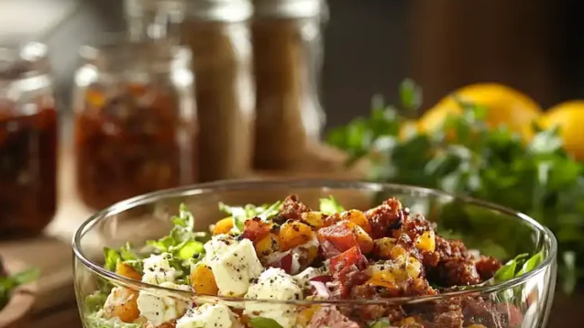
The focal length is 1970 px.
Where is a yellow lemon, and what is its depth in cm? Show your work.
Location: (492, 102)
Edge pixels: (426, 112), (542, 110)
Size in the image = √((542 − 426)² + (112 − 110)²) = 116 px
True size ≈ 7.9 cm
Distance from the camera = focal length × true size / size in the image = 1970 × 7.9 / 116 = 134.2 cm
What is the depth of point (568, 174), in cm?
118.3
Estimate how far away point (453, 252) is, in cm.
99.9
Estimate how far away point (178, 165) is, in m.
1.342
